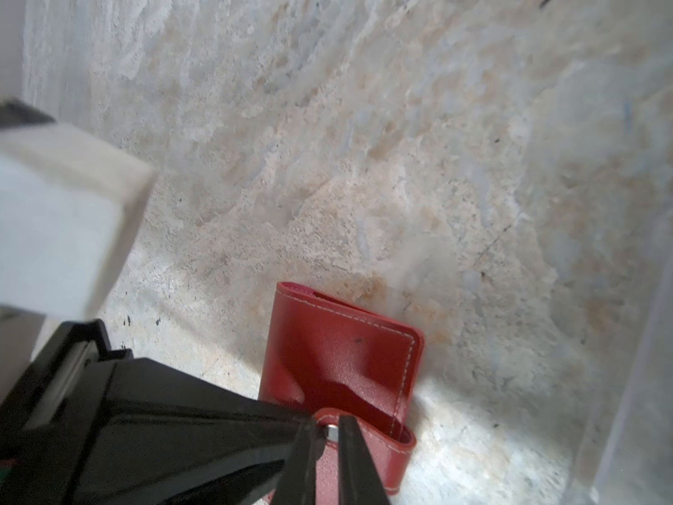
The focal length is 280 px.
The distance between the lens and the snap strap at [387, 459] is 107 millimeters.
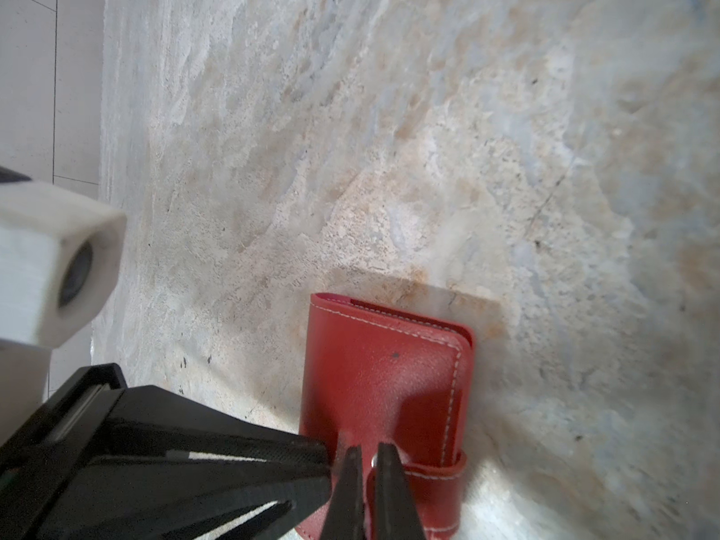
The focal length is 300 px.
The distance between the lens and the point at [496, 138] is 103 millimeters.
